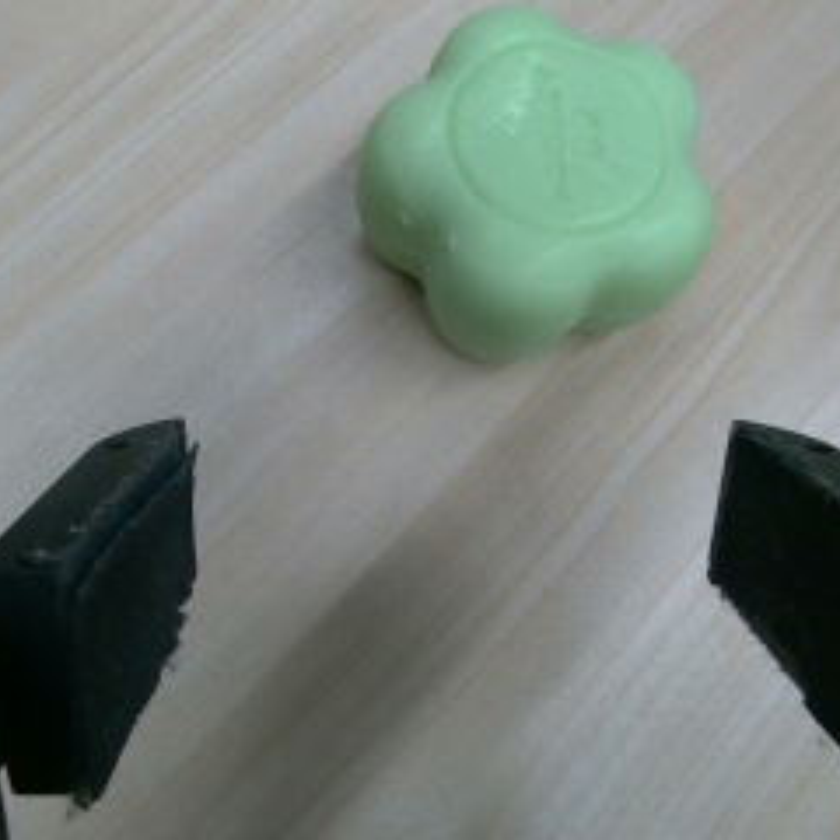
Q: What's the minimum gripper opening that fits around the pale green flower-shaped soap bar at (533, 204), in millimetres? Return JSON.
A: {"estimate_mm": 63}
